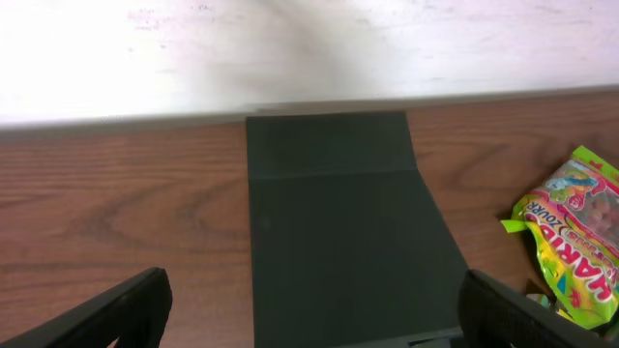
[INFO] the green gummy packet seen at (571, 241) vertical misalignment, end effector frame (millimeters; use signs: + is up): -142
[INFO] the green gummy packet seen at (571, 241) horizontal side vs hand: right
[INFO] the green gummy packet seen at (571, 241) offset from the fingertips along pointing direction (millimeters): 201
